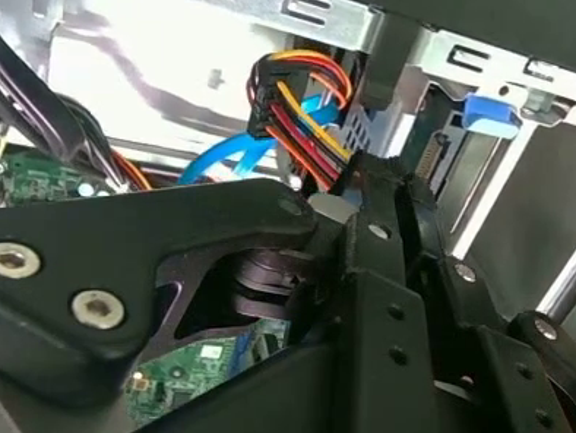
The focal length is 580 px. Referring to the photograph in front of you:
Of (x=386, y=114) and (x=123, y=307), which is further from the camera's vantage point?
(x=386, y=114)

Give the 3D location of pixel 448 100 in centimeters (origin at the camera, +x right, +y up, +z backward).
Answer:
(5.1, 3.7, -18.3)

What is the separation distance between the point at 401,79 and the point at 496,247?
12.6cm

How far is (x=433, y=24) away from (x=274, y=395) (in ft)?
0.35

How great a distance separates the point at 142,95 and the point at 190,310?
0.797 ft

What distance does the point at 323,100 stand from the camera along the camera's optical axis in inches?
9.16

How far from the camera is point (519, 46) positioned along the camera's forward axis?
14.9cm

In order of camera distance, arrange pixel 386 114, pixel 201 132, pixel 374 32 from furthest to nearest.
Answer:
1. pixel 201 132
2. pixel 386 114
3. pixel 374 32

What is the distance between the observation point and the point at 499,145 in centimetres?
19.3

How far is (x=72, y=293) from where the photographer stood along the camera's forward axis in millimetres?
73

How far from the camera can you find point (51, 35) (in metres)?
0.24

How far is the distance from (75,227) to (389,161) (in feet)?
0.31

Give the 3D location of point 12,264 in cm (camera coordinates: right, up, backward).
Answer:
(-3.3, -0.6, -7.3)

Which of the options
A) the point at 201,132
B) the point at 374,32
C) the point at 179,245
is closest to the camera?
the point at 179,245

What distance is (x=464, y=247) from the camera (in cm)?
21.1

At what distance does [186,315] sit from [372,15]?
8.8 centimetres

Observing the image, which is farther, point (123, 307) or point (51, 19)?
point (51, 19)

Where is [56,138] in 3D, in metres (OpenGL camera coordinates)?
(-0.077, 0.026, -0.202)

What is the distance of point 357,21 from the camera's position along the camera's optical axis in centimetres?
14.4

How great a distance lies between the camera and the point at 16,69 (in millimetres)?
181

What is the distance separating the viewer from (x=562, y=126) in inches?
9.63

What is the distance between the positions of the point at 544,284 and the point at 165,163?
223mm

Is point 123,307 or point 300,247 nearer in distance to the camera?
point 123,307
